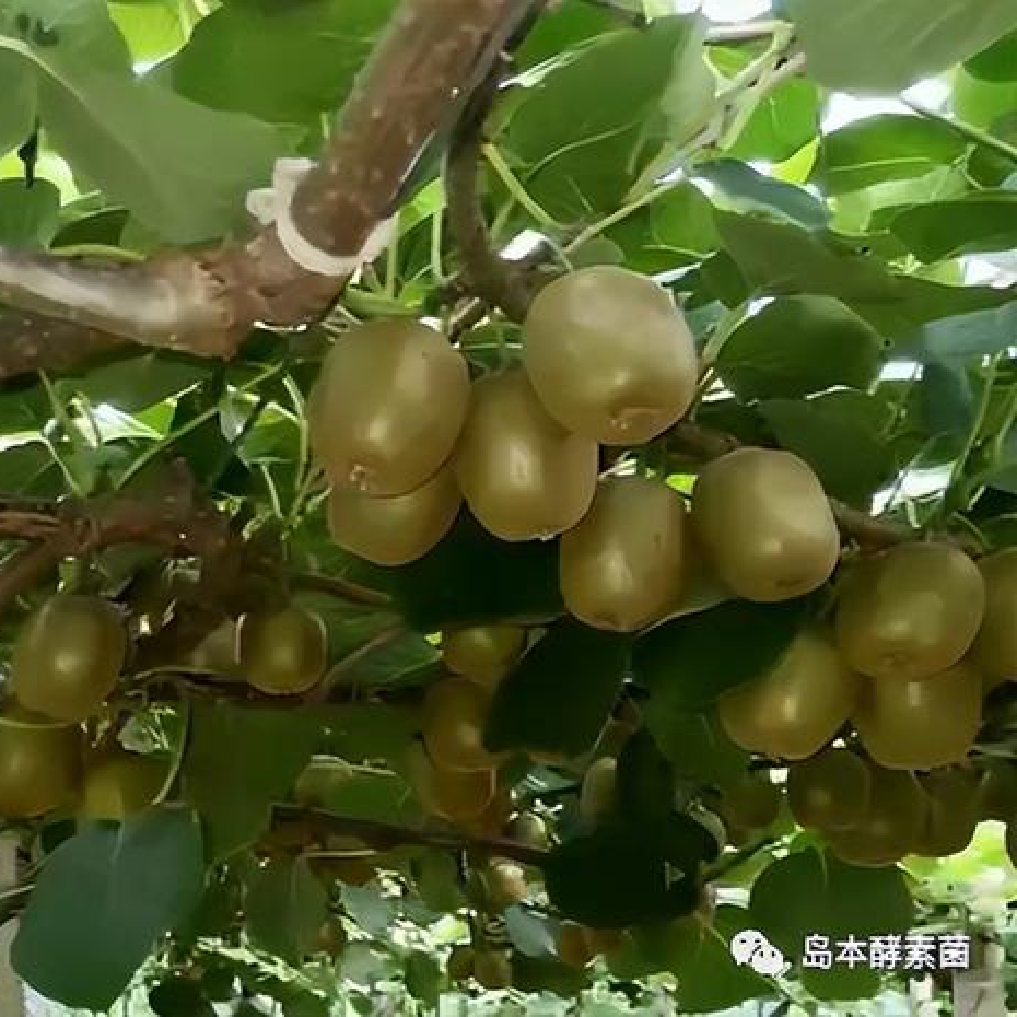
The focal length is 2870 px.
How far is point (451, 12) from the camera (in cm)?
81.9
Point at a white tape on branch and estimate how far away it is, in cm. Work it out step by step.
Pixel: (289, 235)
Edge pixels: (250, 191), (366, 263)
Span in the image = sqrt((366 - 250)^2 + (263 - 191)^2) = 137 px
Actual span ≈ 4.4 cm
Depth = focal length * actual span / span in the image = 2870 * 4.4 / 137 = 92.2 cm
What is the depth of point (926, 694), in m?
1.213
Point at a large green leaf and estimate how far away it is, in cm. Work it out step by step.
Pixel: (611, 114)
Edge pixels: (530, 189), (703, 31)
Span in the image = sqrt((703 - 530)^2 + (189 - 31)^2) = 234 px
Actual span ≈ 9.1 cm
Depth = focal length * actual span / span in the image = 2870 * 9.1 / 234 = 111.6 cm
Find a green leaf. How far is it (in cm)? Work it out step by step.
Pixel: (160, 152)
Edge pixels: (42, 99), (248, 191)
Span in the image = sqrt((248 - 42)^2 + (191 - 99)^2) = 226 px
Actual span ≈ 7.7 cm
Depth = focal length * actual span / span in the image = 2870 * 7.7 / 226 = 97.8 cm
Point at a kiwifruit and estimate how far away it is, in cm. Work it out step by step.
Pixel: (611, 355)
Edge pixels: (552, 283), (668, 427)
Span in the image = sqrt((668 - 552)^2 + (427 - 283)^2) = 185 px
Actual span ≈ 6.4 cm
Depth = focal length * actual span / span in the image = 2870 * 6.4 / 185 = 99.3 cm
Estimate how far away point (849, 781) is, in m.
1.417
